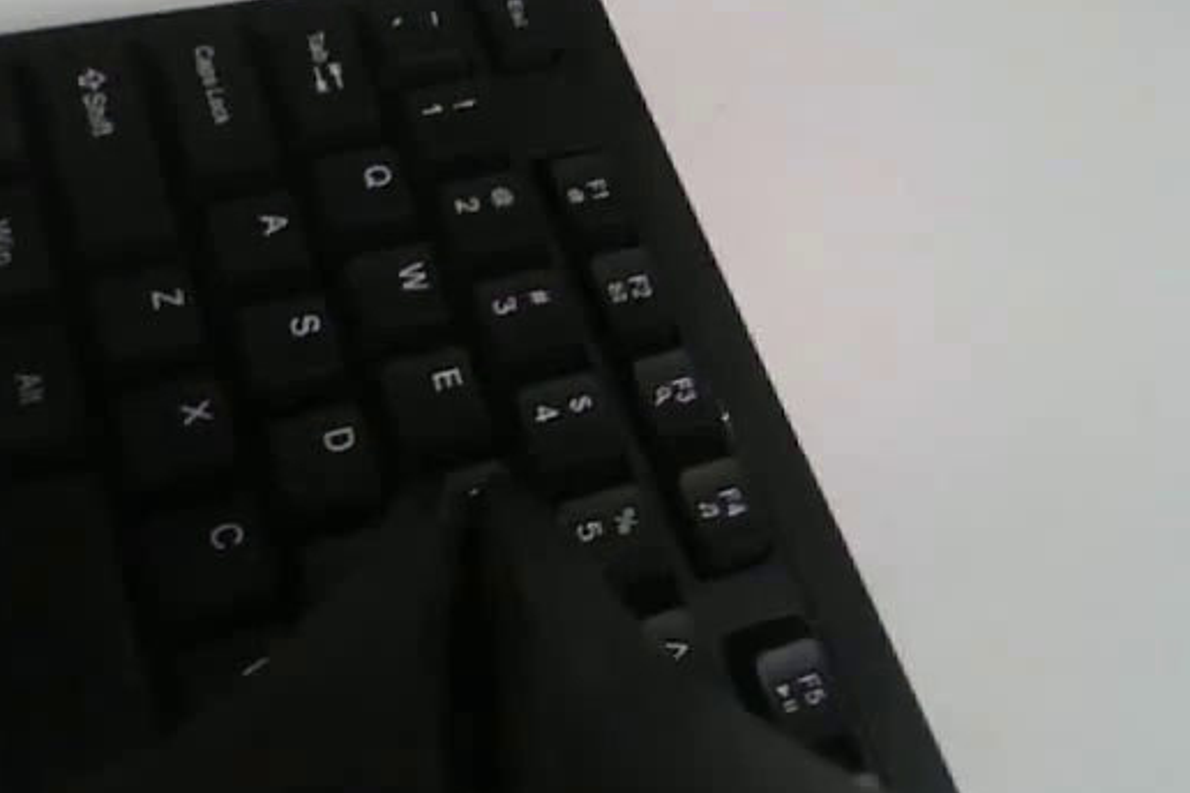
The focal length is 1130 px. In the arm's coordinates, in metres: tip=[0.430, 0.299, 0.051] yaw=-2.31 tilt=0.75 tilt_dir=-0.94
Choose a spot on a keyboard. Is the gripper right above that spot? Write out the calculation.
Keyboard: at (169, 284)
Going straight down, the gripper lands at: (380, 657)
Gap right in the image ≈ -0.037 m
Gap up in the image ≈ 0.052 m
Image right, in the arm's axes = (cos(yaw), sin(yaw)) = (cos(-2.31), sin(-2.31)) = (-0.674, -0.739)
Image up, in the arm's axes = (-sin(yaw), cos(yaw)) = (0.739, -0.674)
Move = gap right × image right + gap up × image up = -0.037 × (-0.674, -0.739) + 0.052 × (0.739, -0.674) = (0.063, -0.008) m
Target = tip + move = (0.430, 0.299) + (0.063, -0.008) = (0.493, 0.291) m
Distance to move = √(0.063² + (-0.008)²) = 0.064 m
Lined up (within 0.02 m)? 0.064 ≥ 0.02, so no
